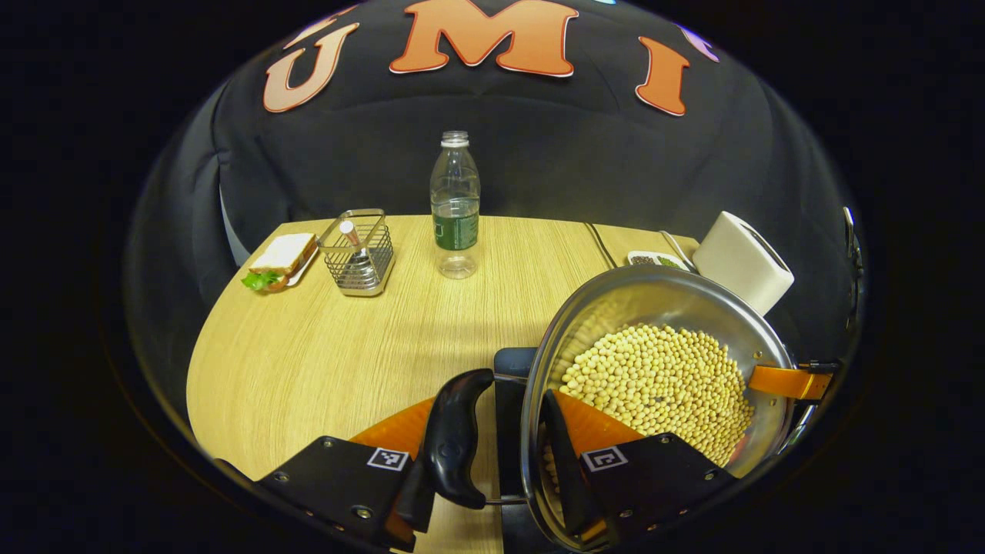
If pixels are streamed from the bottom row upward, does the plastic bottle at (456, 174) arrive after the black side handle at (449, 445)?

Yes.

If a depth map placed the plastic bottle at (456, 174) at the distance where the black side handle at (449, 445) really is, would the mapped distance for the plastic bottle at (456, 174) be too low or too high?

Too low.

